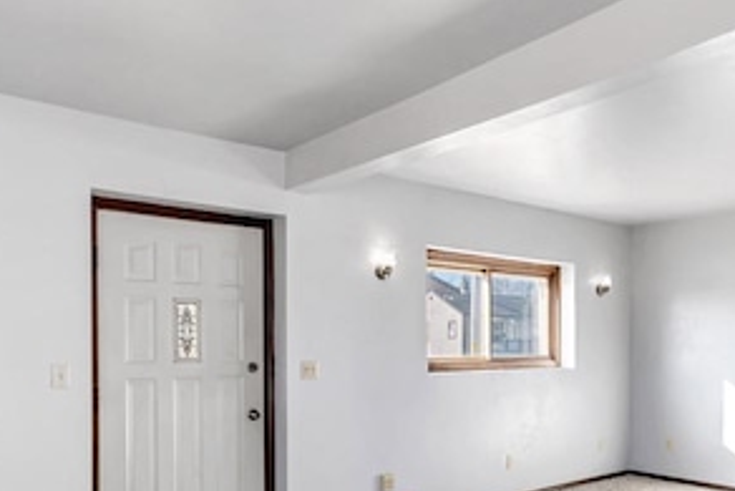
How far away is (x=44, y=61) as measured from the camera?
3504 millimetres

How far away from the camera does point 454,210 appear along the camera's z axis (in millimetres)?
5473

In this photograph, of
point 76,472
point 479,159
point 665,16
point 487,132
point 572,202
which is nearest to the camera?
point 665,16

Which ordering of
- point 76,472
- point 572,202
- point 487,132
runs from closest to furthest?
point 487,132, point 76,472, point 572,202

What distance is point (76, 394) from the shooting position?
3.94 m

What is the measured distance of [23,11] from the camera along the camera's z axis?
3018 millimetres

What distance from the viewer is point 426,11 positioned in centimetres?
271

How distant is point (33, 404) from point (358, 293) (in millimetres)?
1985

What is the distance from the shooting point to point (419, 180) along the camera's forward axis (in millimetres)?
5235

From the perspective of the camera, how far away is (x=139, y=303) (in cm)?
437

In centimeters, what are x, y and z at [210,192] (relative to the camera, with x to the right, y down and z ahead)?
(-86, -27, 446)

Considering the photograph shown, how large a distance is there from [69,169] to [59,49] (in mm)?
877

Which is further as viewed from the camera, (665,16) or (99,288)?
(99,288)

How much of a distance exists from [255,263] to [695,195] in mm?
3299

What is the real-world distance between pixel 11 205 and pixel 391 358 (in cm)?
236

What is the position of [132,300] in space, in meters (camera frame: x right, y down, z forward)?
(-1.29, 0.35, 4.35)

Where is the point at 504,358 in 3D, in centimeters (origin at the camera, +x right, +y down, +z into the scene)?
(118, 97, 585)

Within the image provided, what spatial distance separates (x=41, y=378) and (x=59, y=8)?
1.83 metres

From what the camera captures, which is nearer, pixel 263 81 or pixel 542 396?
pixel 263 81

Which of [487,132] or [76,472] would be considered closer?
[487,132]

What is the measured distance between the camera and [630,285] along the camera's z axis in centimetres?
662

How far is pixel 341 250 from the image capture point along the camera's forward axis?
4899 mm

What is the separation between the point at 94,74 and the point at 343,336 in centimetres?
208
